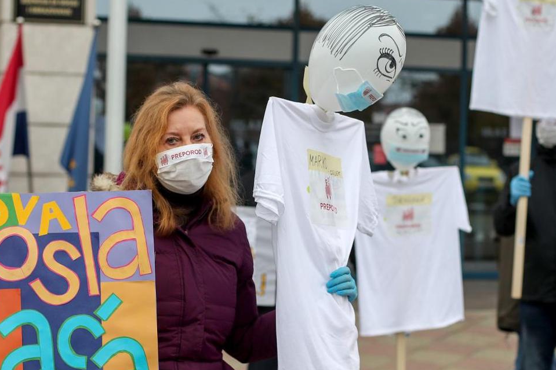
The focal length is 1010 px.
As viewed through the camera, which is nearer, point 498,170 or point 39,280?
point 39,280

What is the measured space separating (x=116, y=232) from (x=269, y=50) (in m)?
10.3

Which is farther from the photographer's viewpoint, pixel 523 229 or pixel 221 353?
pixel 523 229

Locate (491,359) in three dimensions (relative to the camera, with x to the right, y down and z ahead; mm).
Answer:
(1930, 1574, 9116)

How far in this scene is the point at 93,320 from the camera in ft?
9.58

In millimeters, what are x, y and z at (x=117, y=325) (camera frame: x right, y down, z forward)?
(-460, 405, 2901)

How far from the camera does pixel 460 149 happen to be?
13755 millimetres

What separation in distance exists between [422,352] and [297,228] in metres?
6.37

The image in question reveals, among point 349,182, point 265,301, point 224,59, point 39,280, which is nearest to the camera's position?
point 39,280

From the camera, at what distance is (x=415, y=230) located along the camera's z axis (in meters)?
5.67

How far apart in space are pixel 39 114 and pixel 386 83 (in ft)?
22.6

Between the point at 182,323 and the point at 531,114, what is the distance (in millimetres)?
3498

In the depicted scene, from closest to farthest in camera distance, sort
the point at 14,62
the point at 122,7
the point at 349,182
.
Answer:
the point at 349,182 → the point at 122,7 → the point at 14,62

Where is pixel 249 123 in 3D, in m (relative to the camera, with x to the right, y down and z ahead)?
(-0.37, -0.79, 12.98)

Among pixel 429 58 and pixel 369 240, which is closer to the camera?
pixel 369 240

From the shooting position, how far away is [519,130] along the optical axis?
932 cm

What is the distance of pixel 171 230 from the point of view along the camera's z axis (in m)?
2.99

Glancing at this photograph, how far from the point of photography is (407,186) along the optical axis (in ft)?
18.5

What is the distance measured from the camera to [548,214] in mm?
5798

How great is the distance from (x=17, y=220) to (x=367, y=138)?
10.4 meters

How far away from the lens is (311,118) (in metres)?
3.52

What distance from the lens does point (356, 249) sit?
5.50 m

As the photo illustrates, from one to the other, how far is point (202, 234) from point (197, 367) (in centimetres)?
40
